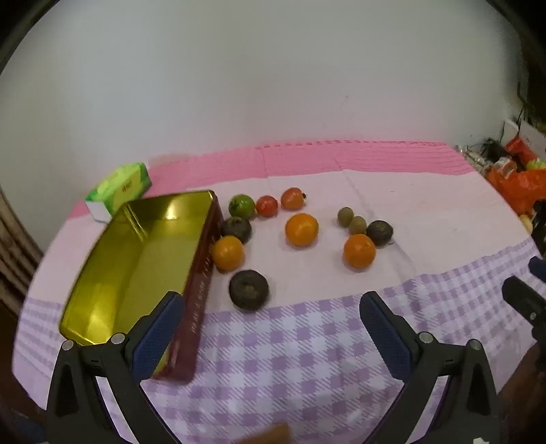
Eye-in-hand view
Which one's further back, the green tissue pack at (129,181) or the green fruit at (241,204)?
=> The green tissue pack
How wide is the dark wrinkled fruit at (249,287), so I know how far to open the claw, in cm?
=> 3.8 cm
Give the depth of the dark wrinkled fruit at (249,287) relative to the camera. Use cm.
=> 18.7 cm
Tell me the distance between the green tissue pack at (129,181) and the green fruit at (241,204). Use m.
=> 0.259 m
